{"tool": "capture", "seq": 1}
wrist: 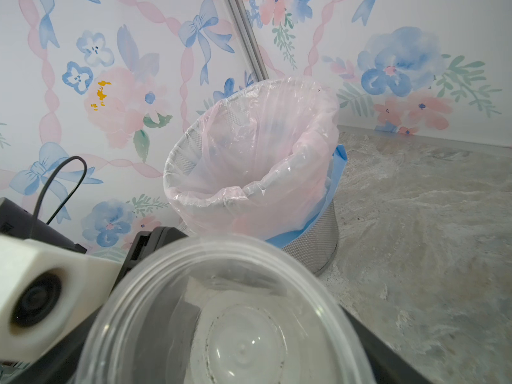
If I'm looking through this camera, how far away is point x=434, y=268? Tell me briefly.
I'd estimate 0.386 m.

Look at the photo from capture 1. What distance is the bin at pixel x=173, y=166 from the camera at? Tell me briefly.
0.351 m from the camera.

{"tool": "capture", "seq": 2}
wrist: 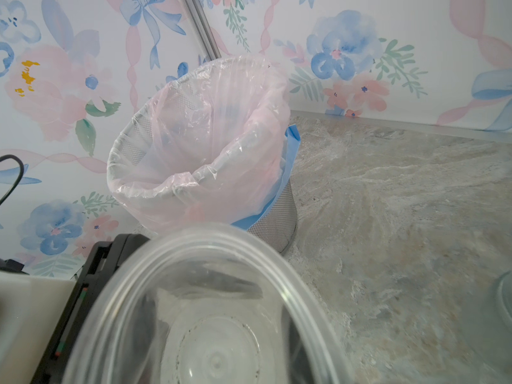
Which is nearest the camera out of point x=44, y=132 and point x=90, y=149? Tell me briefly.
Point x=44, y=132 is nearer.

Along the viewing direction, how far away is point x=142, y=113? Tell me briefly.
0.354 m from the camera.

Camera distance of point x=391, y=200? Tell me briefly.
0.438 m.

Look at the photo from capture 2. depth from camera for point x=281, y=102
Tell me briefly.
About 0.234 m from the camera.

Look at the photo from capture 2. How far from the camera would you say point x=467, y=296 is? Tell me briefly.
0.332 m from the camera.

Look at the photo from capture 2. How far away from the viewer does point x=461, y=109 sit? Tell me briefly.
Somewhere near 0.478 m.

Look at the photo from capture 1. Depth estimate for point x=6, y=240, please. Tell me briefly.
0.064 m.

